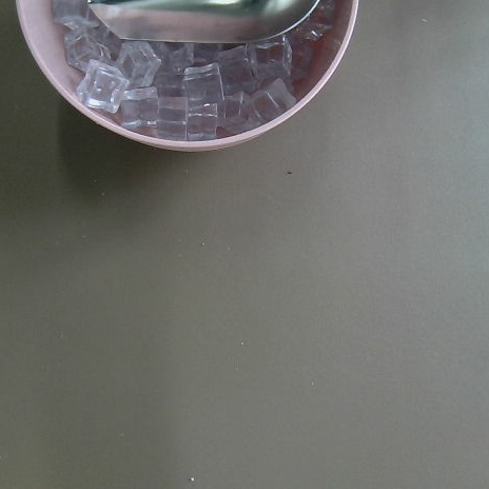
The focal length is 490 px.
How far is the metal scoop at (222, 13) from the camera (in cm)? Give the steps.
Real span ≈ 12.9 cm
Endpoints: (95, 13), (309, 13)
Span in the image = 309 - 95 = 214 px
Distance = focal length * real span / span in the image = 490 * 12.9 / 214 = 29.5 cm
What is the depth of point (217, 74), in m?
0.316
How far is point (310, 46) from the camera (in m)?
0.330
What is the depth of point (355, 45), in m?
0.379
